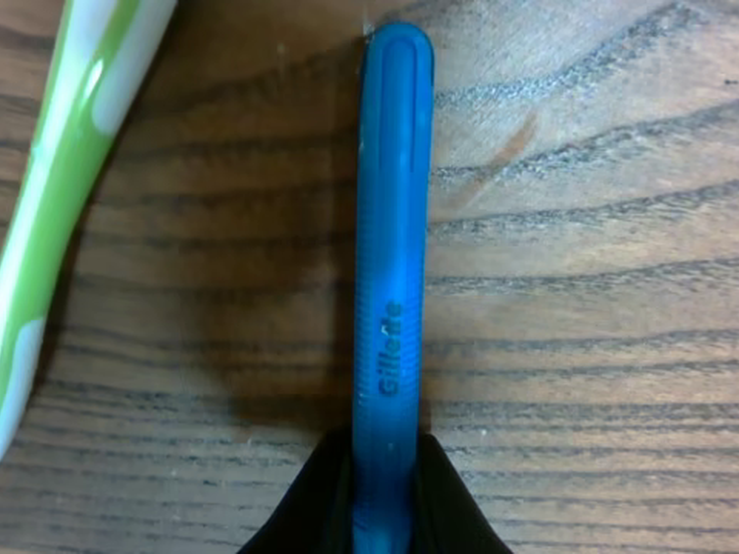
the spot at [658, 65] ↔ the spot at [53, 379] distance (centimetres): 11.6
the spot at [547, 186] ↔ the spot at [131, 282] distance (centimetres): 7.2
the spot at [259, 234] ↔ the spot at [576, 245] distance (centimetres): 5.4
